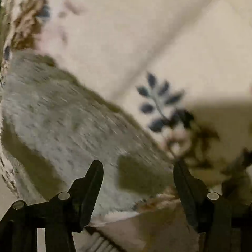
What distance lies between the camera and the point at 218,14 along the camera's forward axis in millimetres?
65

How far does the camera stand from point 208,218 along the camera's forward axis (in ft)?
0.197

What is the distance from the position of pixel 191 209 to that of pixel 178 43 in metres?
0.093

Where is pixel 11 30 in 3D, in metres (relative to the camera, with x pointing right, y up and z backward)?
(-0.183, 0.146, -0.173)

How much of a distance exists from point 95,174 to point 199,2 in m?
0.121

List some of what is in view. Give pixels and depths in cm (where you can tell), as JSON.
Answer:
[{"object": "bedspread", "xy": [192, 22], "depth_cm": 7.2}, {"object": "grey pants", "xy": [65, 123]}]

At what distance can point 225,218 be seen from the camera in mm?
52

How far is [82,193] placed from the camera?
81mm

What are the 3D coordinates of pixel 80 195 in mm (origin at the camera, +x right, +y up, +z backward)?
(-25, -37, -80)

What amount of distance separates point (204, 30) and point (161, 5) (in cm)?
2.9

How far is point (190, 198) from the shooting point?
7.5 centimetres

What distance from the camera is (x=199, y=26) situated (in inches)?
2.91

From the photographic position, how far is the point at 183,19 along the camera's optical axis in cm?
7.2

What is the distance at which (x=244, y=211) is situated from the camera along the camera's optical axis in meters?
0.057

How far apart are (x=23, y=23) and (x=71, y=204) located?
214 mm
